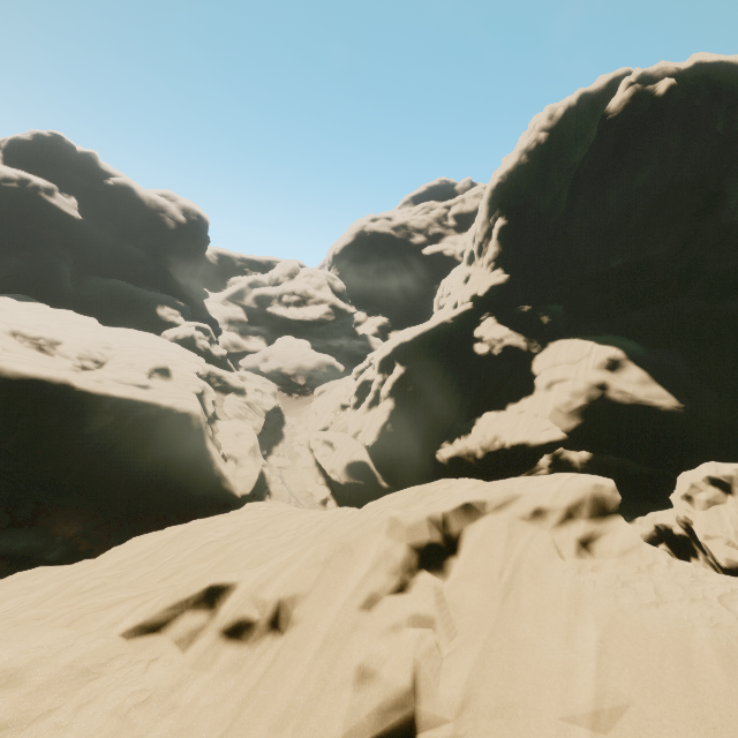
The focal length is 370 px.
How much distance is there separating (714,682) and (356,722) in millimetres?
4840

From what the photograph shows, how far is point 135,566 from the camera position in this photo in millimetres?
12391

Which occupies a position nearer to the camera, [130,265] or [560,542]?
[560,542]

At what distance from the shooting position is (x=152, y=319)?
56156 millimetres

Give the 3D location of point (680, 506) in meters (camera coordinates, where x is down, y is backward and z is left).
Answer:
(7.00, -18.75, -15.85)

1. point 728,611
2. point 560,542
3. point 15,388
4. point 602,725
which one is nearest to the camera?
point 602,725

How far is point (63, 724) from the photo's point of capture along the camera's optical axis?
5707 mm

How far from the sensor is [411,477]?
112 ft

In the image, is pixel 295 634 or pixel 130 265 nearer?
pixel 295 634

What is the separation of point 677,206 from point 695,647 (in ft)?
130

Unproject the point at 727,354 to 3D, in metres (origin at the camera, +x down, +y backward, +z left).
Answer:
(-1.11, -28.53, -27.68)

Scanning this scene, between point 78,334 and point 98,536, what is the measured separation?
62.1 ft

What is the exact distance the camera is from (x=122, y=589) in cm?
980

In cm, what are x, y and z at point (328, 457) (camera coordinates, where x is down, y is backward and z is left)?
(936, -3916, 434)

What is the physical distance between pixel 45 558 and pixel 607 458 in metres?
38.5

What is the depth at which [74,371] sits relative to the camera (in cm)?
2805

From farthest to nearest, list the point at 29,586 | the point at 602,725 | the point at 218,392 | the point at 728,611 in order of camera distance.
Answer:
the point at 218,392
the point at 29,586
the point at 728,611
the point at 602,725

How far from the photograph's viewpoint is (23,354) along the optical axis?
26.9 metres

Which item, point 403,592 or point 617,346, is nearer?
point 403,592

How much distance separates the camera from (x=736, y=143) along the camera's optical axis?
104 feet

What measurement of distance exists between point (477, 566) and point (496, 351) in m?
27.7

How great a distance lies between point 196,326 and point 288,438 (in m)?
23.3

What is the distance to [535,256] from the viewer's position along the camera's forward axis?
37406 millimetres
